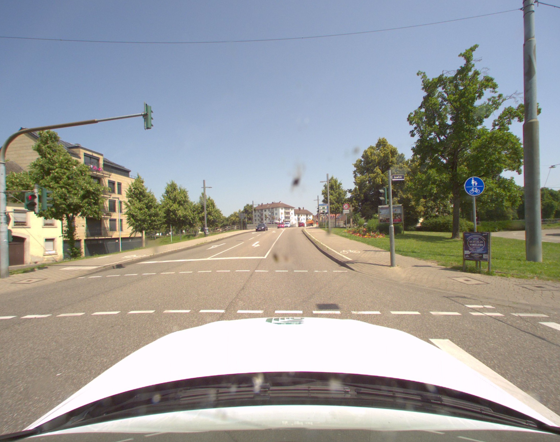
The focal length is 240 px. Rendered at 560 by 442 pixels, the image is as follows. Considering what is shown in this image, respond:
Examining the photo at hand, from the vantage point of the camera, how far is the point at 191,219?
3123 centimetres

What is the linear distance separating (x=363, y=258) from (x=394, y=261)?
130 cm

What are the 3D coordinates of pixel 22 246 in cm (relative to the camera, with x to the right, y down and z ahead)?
(-2500, 244, 2323)

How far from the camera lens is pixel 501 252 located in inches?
440

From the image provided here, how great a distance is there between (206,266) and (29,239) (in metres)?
25.6

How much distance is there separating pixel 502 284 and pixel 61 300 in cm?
1125

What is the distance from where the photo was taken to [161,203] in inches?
1205

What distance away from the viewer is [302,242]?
2049cm

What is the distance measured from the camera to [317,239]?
71.5 ft

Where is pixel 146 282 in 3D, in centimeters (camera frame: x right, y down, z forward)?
(-419, 193, 744)

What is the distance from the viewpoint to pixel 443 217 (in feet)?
129

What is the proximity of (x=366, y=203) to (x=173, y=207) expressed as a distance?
99.8 feet

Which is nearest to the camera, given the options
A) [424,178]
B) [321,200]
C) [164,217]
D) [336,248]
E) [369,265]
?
[369,265]

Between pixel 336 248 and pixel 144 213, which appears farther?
pixel 144 213

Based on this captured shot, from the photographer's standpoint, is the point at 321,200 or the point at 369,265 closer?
the point at 369,265

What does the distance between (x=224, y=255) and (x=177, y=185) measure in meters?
21.4

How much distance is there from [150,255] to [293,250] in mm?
8844

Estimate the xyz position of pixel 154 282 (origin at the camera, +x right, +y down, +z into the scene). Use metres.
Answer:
(-3.93, 1.90, 7.43)

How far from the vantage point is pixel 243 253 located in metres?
13.8

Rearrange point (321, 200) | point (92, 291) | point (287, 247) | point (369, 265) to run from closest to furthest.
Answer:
point (92, 291) < point (369, 265) < point (287, 247) < point (321, 200)

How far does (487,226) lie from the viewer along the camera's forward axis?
40.1m

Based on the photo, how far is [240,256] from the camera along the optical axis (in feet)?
41.6

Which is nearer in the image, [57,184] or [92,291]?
[92,291]
